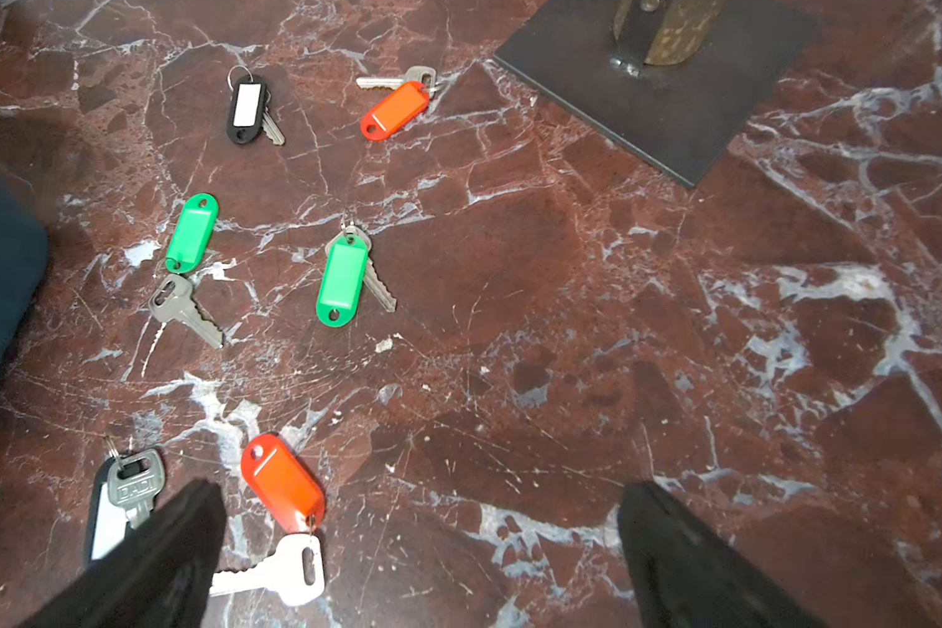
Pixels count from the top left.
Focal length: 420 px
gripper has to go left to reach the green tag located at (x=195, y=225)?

yes

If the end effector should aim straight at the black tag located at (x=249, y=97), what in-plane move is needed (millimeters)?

left by 115 mm; up by 53 mm

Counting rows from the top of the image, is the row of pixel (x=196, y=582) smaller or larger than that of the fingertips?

larger

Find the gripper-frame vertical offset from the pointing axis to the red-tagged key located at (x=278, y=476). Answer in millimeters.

down by 86 mm

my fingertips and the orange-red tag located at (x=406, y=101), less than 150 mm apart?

no

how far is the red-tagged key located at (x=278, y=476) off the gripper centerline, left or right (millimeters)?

left by 68 mm

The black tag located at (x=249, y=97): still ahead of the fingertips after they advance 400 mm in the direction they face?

no

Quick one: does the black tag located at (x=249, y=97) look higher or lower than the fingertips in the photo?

higher

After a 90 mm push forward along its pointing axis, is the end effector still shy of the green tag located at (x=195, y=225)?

yes

